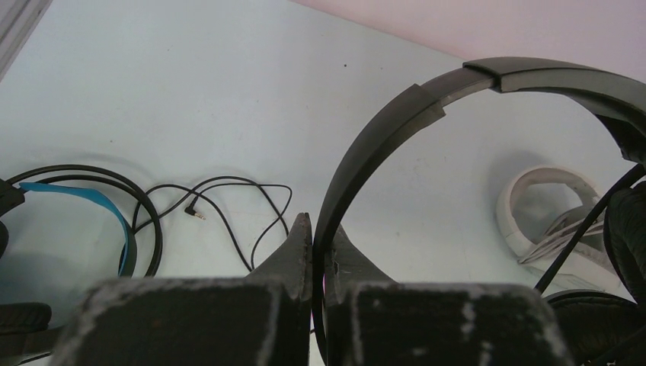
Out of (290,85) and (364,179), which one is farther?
(290,85)

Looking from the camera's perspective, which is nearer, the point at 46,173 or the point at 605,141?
the point at 46,173

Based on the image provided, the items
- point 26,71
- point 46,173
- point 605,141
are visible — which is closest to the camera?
point 46,173

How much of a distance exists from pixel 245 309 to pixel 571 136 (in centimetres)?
81.4

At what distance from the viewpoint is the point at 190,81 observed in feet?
1.556

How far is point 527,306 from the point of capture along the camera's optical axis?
33 mm

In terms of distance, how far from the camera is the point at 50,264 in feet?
1.157

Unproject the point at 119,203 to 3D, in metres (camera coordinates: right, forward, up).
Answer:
(-0.248, 0.390, -0.023)

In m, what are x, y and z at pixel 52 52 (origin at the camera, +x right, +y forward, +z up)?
(-0.366, 0.434, 0.175)

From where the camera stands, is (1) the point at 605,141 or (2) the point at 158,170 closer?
(2) the point at 158,170

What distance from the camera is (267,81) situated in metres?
0.510

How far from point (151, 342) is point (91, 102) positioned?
0.505m

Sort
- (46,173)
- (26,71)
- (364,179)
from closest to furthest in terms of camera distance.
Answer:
1. (364,179)
2. (46,173)
3. (26,71)

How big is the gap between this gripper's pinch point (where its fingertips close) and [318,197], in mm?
316

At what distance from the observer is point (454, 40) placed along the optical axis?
61.8 centimetres

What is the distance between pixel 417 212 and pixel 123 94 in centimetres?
45.0

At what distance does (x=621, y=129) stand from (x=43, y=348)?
0.427 metres

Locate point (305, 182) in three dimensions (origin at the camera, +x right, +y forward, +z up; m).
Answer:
(-0.028, 0.468, 0.002)

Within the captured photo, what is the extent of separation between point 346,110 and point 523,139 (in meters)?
0.354

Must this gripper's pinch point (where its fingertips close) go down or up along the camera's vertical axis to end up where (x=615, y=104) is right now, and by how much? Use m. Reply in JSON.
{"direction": "up", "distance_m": 0.041}

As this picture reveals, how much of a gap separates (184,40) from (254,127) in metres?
0.177

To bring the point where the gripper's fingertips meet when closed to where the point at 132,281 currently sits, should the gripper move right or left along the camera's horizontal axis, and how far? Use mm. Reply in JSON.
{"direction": "left", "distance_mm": 18}

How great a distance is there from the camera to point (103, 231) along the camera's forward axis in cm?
37.7

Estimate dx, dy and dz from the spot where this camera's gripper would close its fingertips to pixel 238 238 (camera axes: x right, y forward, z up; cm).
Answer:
(-10.8, 26.7, -5.2)

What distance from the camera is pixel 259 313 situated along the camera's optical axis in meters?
0.033

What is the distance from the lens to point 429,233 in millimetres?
493

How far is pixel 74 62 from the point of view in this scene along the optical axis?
0.437m
